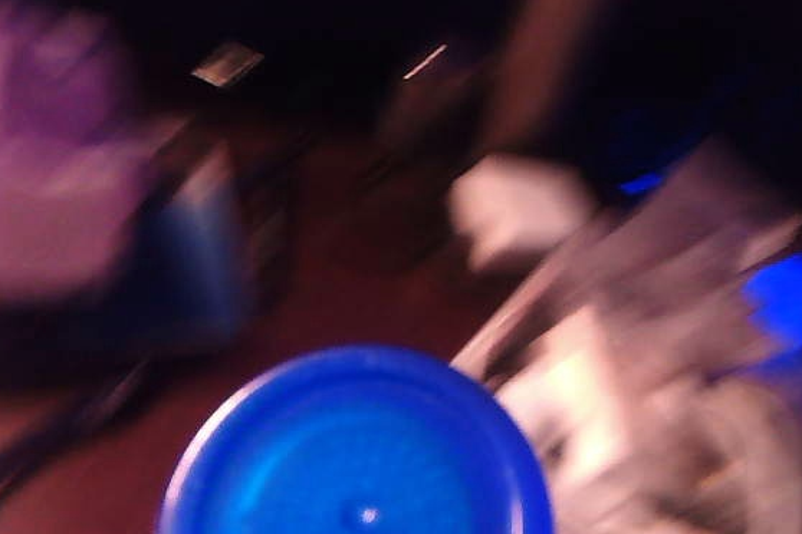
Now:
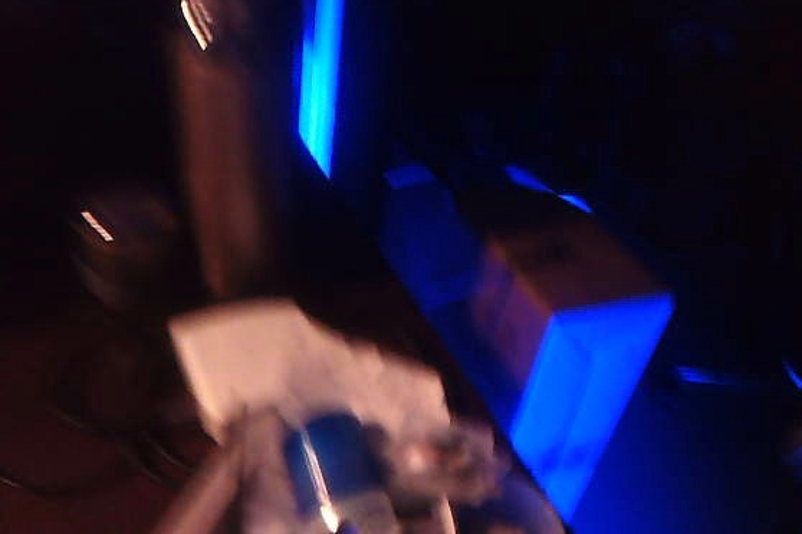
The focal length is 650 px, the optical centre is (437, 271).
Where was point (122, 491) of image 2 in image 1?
[396, 287]
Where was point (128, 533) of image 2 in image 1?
[403, 317]
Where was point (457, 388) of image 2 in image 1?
hidden
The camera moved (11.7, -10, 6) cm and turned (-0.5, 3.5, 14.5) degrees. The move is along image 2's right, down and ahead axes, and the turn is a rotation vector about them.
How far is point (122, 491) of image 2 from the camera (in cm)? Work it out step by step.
Match in image 1: (396, 287)
Lens distortion: small
With the camera's turn undone = (396, 287) rotated by (0.5, -3.5, -14.5) degrees = (361, 296)
Parallax in x = 361 − 122 = 239 px
Pixels from centre = 361 − 437 = -76 px
Depth = (focal length × move right − pixels from centre × move ahead) / parallax = (650 × 11.7 − (-76) × 6) / 239 = (7605 − (-456)) / 239 = 8061 / 239 = 33.7 cm
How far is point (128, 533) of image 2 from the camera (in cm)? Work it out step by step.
Match in image 1: (403, 317)
Lens distortion: small
With the camera's turn undone = (403, 317) rotated by (0.5, -3.5, -14.5) degrees = (375, 324)
Parallax in x = 375 − 128 = 247 px
Pixels from centre = 375 − 437 = -62 px
Depth = (focal length × move right − pixels from centre × move ahead) / parallax = (650 × 11.7 − (-62) × 6) / 247 = (7605 − (-372)) / 247 = 7977 / 247 = 32.3 cm
